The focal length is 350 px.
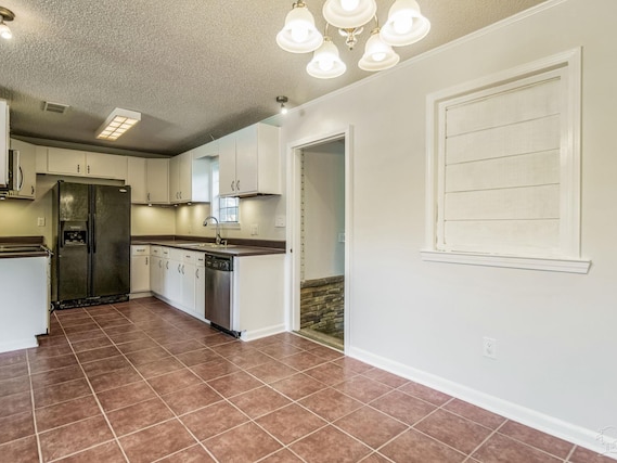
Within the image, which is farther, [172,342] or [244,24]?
[172,342]

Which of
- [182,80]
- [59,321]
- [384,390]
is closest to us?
[384,390]

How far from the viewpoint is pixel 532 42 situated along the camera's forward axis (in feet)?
6.71

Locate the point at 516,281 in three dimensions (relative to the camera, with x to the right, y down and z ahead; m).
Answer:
(1.25, 0.30, 2.10)

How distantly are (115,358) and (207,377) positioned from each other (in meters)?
0.97

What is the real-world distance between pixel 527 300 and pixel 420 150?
122 cm

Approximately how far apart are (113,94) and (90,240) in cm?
239

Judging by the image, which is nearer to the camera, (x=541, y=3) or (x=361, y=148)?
(x=541, y=3)

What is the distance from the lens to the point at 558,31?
1.95m

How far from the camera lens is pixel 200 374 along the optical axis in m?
2.69

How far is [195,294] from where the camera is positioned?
4205 mm

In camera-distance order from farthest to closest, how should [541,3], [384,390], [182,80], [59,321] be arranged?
[59,321]
[182,80]
[384,390]
[541,3]

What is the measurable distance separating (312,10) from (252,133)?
6.47ft

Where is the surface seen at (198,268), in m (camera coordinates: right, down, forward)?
(-1.29, 0.43, 4.12)

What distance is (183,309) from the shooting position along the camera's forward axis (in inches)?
180

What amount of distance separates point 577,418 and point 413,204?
1.56 metres

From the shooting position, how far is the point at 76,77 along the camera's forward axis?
9.62ft

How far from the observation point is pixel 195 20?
2124 millimetres

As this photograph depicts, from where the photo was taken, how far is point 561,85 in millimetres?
1979

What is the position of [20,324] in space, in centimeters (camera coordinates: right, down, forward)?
(-268, 87, 326)

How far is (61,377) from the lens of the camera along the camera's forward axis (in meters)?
2.62

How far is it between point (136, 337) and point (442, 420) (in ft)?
9.66

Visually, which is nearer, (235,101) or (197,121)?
(235,101)
